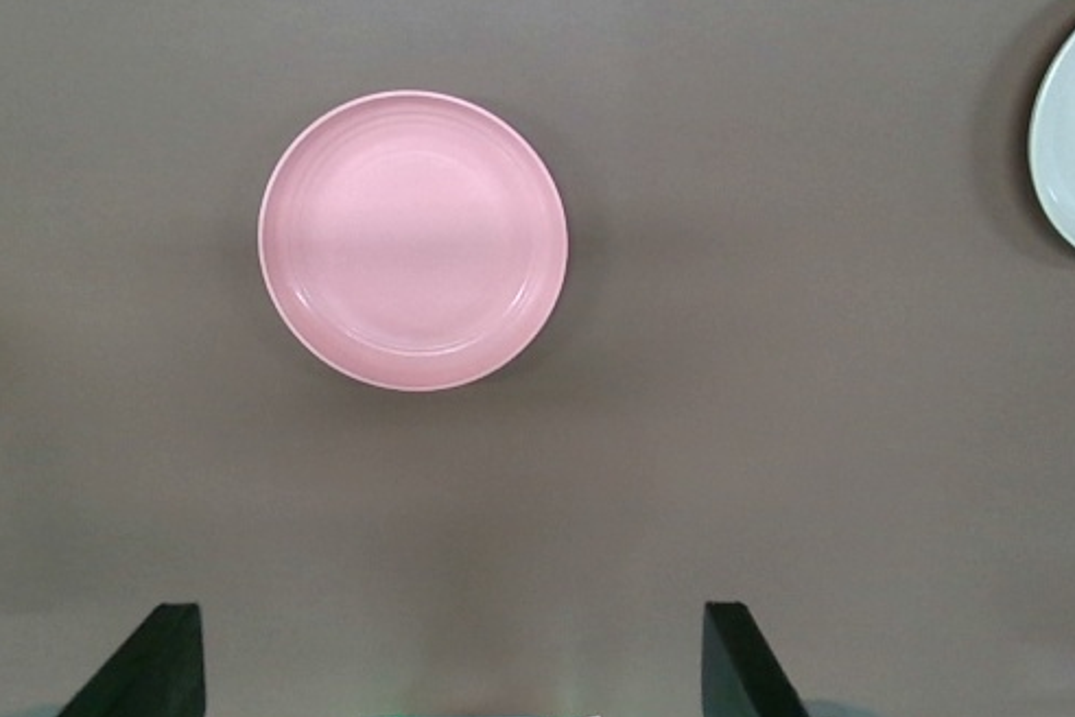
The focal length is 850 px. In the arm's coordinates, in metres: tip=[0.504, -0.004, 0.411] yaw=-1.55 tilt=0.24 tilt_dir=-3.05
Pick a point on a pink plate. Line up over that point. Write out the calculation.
Pink plate: pixel (416, 241)
Going straight down, the gripper lands at: (480, 190)
Gap right in the image ≈ -0.044 m
Gap up in the image ≈ -0.033 m
Image right, in the arm's axes = (cos(yaw), sin(yaw)) = (cos(-1.55), sin(-1.55)) = (0.021, -1.000)
Image up, in the arm's axes = (-sin(yaw), cos(yaw)) = (1.000, 0.021)
Move = gap right × image right + gap up × image up = -0.044 × (0.021, -1.000) + (-0.033) × (1.000, 0.021) = (-0.034, 0.043) m
Goal = tip + move = (0.504, -0.004) + (-0.034, 0.043) = (0.470, 0.039) m
Length of the move = √((-0.034)² + 0.043²) = 0.055 m
Lined up before moving (within 0.02 m)? 0.055 ≥ 0.02, so no
